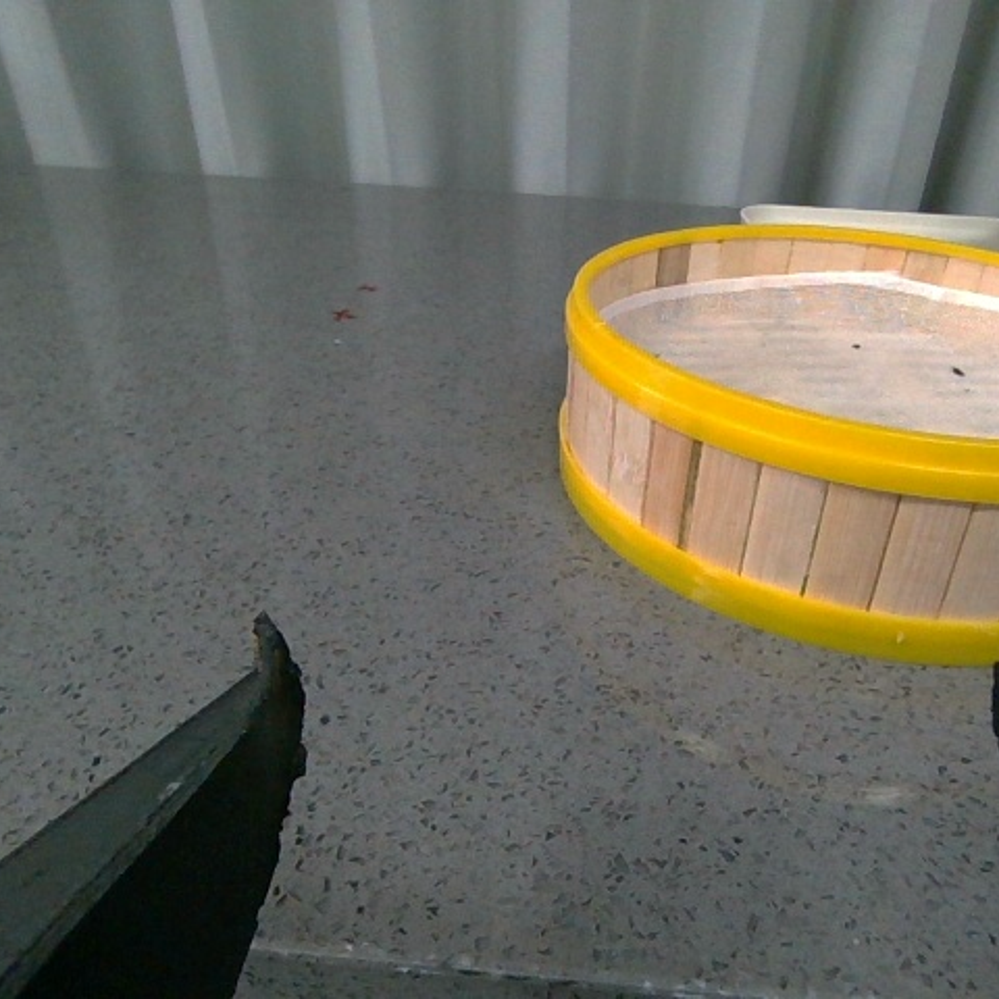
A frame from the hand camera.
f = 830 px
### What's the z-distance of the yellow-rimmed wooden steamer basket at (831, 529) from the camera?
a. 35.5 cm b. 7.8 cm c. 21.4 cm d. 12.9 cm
c

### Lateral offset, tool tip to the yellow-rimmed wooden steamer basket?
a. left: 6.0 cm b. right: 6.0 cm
b

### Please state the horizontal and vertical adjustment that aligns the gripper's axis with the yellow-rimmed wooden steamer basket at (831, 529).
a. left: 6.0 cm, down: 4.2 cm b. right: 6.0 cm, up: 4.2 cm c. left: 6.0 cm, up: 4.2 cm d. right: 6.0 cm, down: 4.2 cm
d

